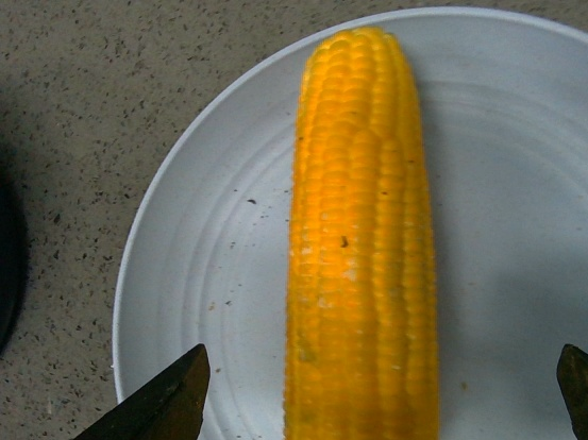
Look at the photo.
If the plate at 551,130 were slid straight up to the top edge of the photo, would it still be in the right half?
Yes.
Does the plate at 551,130 appear somewhere other than left of the photo's centre?
Yes.
